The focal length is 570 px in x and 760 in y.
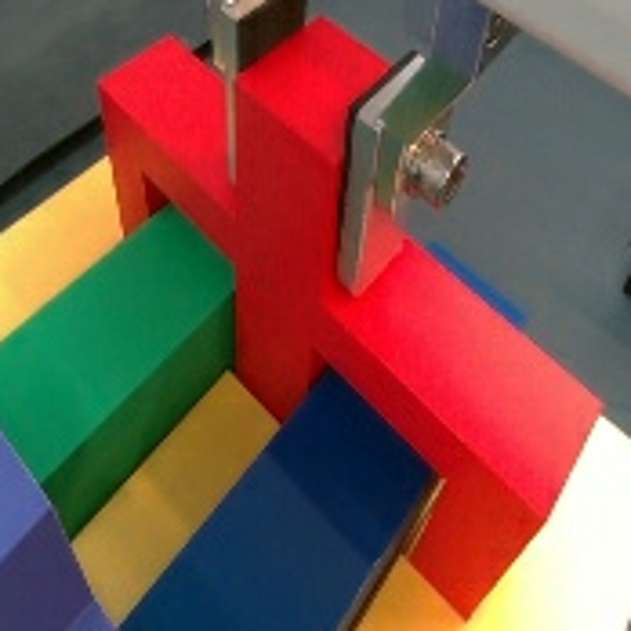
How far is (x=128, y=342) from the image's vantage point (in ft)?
0.535

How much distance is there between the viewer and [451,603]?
16.4 centimetres

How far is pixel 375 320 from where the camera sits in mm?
142

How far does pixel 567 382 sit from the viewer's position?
139mm

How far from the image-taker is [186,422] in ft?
0.602

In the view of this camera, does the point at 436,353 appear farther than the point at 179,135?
No

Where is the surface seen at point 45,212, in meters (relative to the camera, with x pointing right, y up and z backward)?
(-0.109, 0.031, -0.222)

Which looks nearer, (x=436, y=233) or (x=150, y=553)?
(x=150, y=553)

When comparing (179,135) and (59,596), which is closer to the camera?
(59,596)

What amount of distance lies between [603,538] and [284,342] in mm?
110

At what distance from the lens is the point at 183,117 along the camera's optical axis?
170 millimetres

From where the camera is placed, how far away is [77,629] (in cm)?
11.1

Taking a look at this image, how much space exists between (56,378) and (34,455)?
0.018m

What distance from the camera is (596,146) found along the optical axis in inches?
14.85

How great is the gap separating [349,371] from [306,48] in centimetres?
6.1

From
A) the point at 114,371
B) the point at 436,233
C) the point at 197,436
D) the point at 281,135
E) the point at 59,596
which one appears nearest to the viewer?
the point at 59,596

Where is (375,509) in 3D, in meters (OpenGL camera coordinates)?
(0.015, -0.037, -0.147)

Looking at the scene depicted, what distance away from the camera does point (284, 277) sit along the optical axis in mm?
150

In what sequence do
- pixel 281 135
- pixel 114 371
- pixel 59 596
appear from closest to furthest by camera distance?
1. pixel 59 596
2. pixel 281 135
3. pixel 114 371

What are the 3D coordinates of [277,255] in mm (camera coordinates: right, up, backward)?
(-10, 12, -148)

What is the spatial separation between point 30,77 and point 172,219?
172 millimetres

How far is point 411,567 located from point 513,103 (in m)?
0.294

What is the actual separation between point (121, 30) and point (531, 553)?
0.303 m
